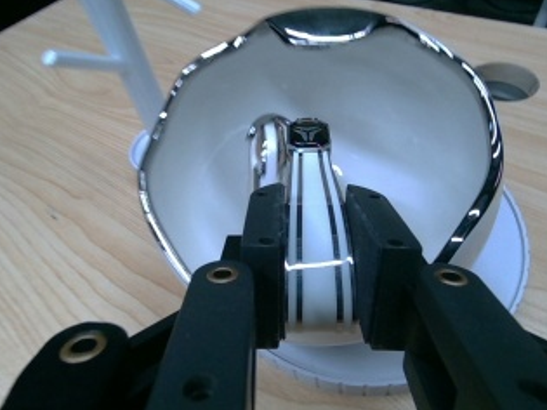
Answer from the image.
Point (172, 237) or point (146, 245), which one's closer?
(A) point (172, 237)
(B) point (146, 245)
(A) point (172, 237)
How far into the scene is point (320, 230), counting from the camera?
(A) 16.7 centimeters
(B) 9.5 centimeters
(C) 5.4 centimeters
(B) 9.5 centimeters
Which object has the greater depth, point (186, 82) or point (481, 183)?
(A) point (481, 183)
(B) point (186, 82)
(B) point (186, 82)
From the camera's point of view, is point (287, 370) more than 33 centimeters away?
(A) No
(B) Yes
(A) No
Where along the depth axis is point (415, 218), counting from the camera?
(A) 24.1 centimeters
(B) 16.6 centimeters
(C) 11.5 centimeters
(B) 16.6 centimeters
